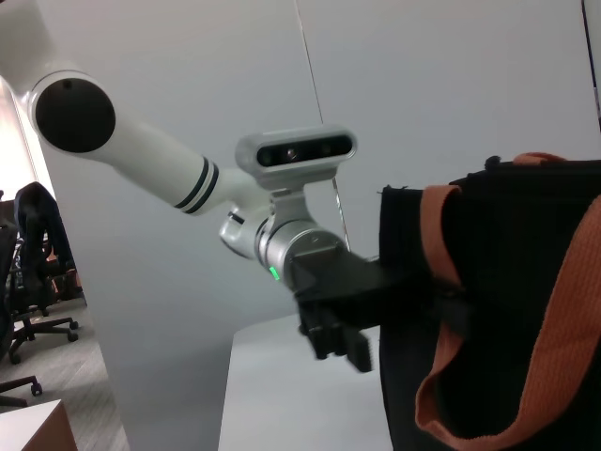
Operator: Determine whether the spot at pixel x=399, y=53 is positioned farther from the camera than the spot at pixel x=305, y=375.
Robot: Yes.
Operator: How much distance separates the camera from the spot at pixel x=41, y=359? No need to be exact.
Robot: 131 inches.
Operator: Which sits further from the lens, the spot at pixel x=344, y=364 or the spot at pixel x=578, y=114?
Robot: The spot at pixel x=578, y=114.
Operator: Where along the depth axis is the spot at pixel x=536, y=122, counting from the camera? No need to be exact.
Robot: 33 inches.
